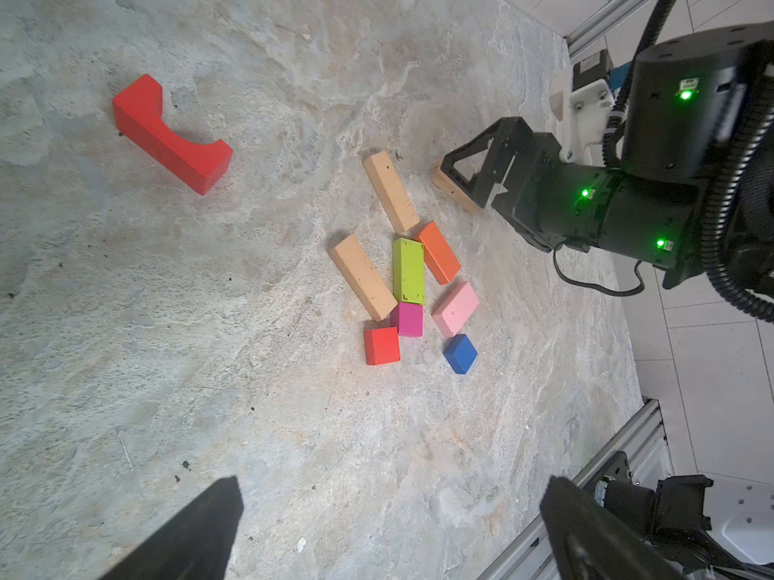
How far is the magenta cube located at (x=406, y=317) beyond where the jaws currently end, along the gripper axis? Answer in centimetres. Number only.
21.7
Sideways distance, fingertips to the blue cube located at (x=458, y=354)? Answer in centimetres.
7.6 to the right
If the gripper moves 27 centimetres in the direction it points, is it still short of the red cube located at (x=381, y=340), or not?
no
left or right to line up w/ the magenta cube located at (x=406, y=317)?
right
By how much, and which way, is the red cube located at (x=381, y=340) off to the side of the gripper? Answer in centimetres.
0.7 to the left
What's the approach-axis offset to the blue cube located at (x=458, y=354) from the fingertips? Answer in centimetres. Number only.
23.1
